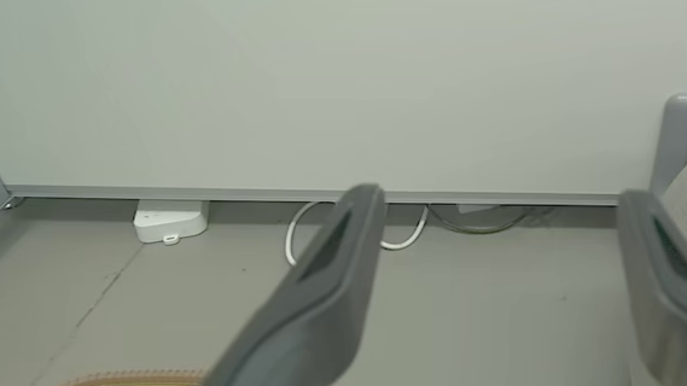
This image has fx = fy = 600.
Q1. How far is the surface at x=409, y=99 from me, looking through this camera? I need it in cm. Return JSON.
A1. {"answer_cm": 74.2}

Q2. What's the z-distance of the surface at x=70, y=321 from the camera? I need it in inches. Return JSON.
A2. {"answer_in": 33.3}

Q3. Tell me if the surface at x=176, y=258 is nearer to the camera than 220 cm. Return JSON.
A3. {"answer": true}

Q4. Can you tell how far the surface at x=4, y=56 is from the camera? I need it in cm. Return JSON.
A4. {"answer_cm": 83.5}

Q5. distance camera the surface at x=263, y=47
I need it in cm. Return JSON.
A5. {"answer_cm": 74.4}

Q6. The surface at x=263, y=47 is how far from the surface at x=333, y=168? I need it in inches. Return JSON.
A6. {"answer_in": 7.2}

